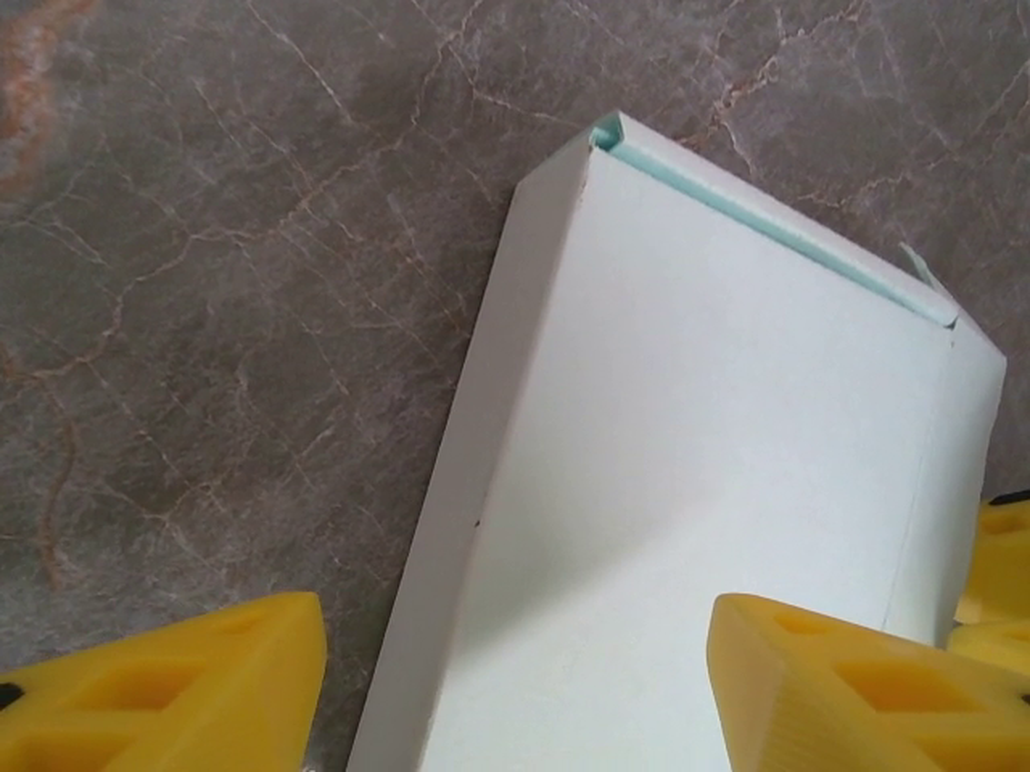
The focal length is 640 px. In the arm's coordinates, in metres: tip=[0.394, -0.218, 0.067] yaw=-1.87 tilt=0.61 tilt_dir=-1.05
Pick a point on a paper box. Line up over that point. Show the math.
Paper box: at (713, 401)
Spot straight below the gripper: (484, 595)
Offset right in the picture ≈ 0.047 m
Offset up in the picture ≈ 0.031 m
Picture right, in the arm's axes = (cos(yaw), sin(yaw)) = (cos(-1.87), sin(-1.87)) = (-0.295, -0.956)
Picture up, in the arm's axes = (-sin(yaw), cos(yaw)) = (0.956, -0.295)
Move = offset right * picture right + offset up * picture up = 0.047 * (-0.295, -0.956) + 0.031 * (0.956, -0.295) = (0.016, -0.054) m
Goal = tip + move = (0.394, -0.218) + (0.016, -0.054) = (0.410, -0.272) m
Length of the move = sqrt(0.016^2 + (-0.054)^2) = 0.056 m
Lined up before moving (within 0.02 m)? 0.056 >= 0.02, so no
